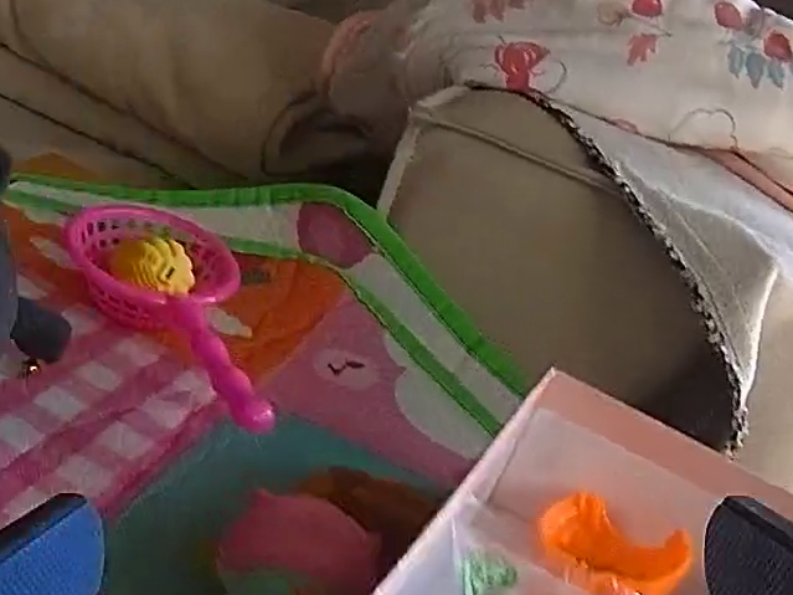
Looking at this photo's reflection in a mirror, which side of the picture is the box seen at (570, 440) on, left or right?
(A) right (B) left
=> B
Should someone behind the camera, looking the same way, grab the orange toy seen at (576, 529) with their left or right hand if they want to reach across their body?
(A) left (B) right
=> A
To move the orange toy away from the middle of the image, do I slide it left or right?
(A) left (B) right
=> B
If you stood beside the camera facing the same way as the lens, which side is the box seen at (570, 440) on, right or left?
(A) left (B) right
=> B
